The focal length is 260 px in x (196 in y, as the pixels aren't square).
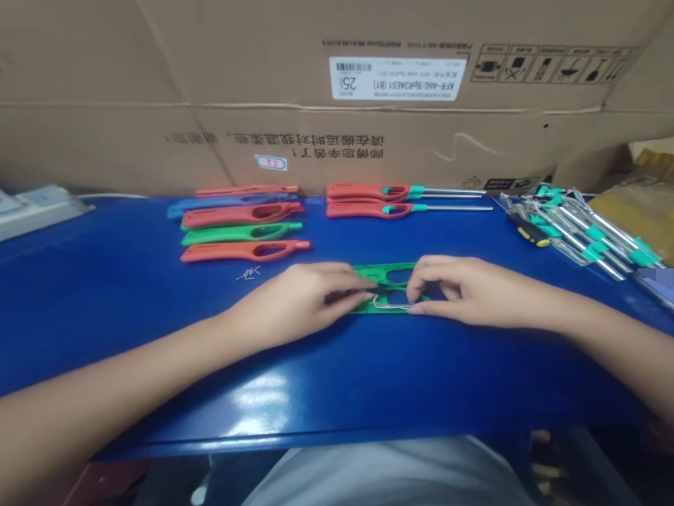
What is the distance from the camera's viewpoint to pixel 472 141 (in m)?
0.336

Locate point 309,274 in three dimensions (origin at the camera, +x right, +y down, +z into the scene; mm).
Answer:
(-21, 23, 227)

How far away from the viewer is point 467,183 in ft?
1.343

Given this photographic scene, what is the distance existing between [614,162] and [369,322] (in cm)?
51.6

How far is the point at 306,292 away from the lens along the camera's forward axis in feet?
0.721

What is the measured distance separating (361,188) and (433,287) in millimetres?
232

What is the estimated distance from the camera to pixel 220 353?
0.210m

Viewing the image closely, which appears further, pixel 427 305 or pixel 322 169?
pixel 322 169

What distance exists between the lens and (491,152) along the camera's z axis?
349mm

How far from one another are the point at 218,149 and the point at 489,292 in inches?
16.12

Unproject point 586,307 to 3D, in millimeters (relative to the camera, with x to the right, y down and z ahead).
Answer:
(193, 56, 184)

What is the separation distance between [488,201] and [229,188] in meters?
0.425

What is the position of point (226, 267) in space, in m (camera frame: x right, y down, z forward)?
(-0.130, 0.022, 0.342)

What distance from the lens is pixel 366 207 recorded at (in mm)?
398

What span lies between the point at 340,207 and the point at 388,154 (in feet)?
0.399

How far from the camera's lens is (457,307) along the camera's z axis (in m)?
0.224

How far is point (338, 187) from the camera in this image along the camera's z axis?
16.02 inches

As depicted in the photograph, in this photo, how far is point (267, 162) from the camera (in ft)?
1.300

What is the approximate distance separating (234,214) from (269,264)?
0.109 meters
